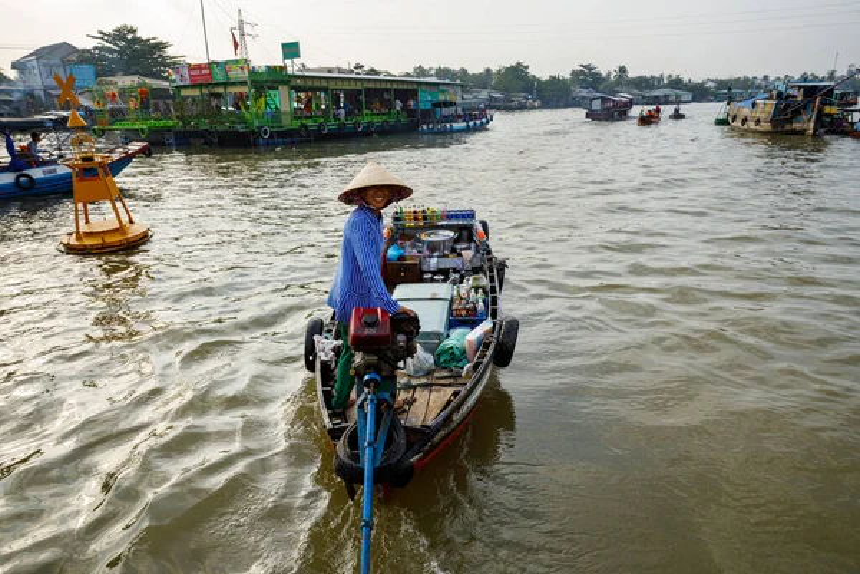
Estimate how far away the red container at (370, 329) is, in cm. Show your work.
Opposite edges: (368, 307), (368, 351)
Physical size ≈ 30.4 cm
Apparent size = 351 − 307 = 44 px
Focal length ≈ 520 px
Depth = focal length × physical size / apparent size = 520 × 30.4 / 44 = 359.3 cm
